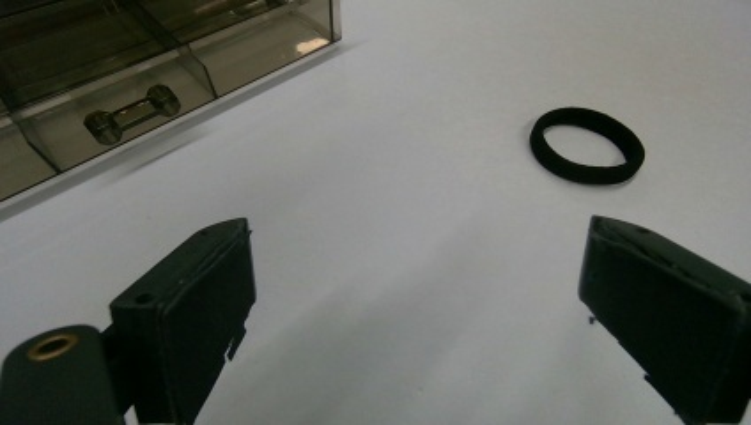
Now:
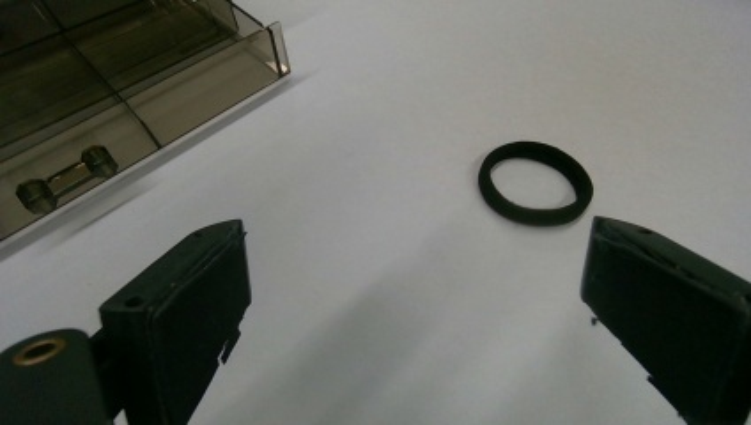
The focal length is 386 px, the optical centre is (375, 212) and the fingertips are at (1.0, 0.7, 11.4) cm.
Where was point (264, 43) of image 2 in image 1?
[321, 10]
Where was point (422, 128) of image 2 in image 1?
[472, 93]
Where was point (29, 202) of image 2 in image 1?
[97, 131]
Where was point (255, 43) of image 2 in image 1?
[305, 7]
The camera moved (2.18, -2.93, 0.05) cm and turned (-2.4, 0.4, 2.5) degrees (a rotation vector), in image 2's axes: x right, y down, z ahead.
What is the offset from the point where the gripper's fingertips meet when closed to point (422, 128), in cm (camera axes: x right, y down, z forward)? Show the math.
In image 1: (472, 93)
Lens distortion: small
Corrected for the turn = (472, 93) rotated by (2.4, -0.4, -2.5) degrees = (465, 71)
Parallax in y = 71 - 128 = -57 px
Pixels from centre = 71 - 212 = -141 px
Depth = (focal length * move down - pixels from centre * move ahead) / parallax = (386 * (-2.93) - (-141) * 0.05) / (-57) = (-1130.98 - (-7.05)) / (-57) = -1123.93 / (-57) = 19.7 cm
Right of the camera = (x - centre x) * depth / focal length = (422 - 375) * 19.7 / 386 = 2.4 cm
Down from the camera = (y - centre y) * depth / focal length = (128 - 212) * 19.7 / 386 = -4.3 cm
From the fingertips = (right, down, depth) - fingertips = (2.4, -4.3, 19.7) - (1.0, 0.7, 11.4) = (1.4, -5.0, 8.3) cm
Is that point where the fingertips would close? no
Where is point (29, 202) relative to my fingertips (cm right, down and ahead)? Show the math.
In image 1: (97, 131)
Lens distortion: small
Corrected for the turn = (97, 131) rotated by (2.4, -0.4, -2.5) degrees = (87, 126)
Parallax in y = 126 - 202 = -76 px
Pixels from centre = 126 - 212 = -86 px
Depth = (focal length * move down - pixels from centre * move ahead) / parallax = (386 * (-2.93) - (-86) * 0.05) / (-76) = (-1130.98 - (-4.3)) / (-76) = -1126.68 / (-76) = 14.8 cm
Right of the camera = (x - centre x) * depth / focal length = (29 - 375) * 14.8 / 386 = -13.3 cm
Down from the camera = (y - centre y) * depth / focal length = (202 - 212) * 14.8 / 386 = -0.4 cm
From the fingertips = (right, down, depth) - fingertips = (-13.3, -0.4, 14.8) - (1.0, 0.7, 11.4) = (-14.3, -1.1, 3.4) cm
Is that point where the fingertips would close? no
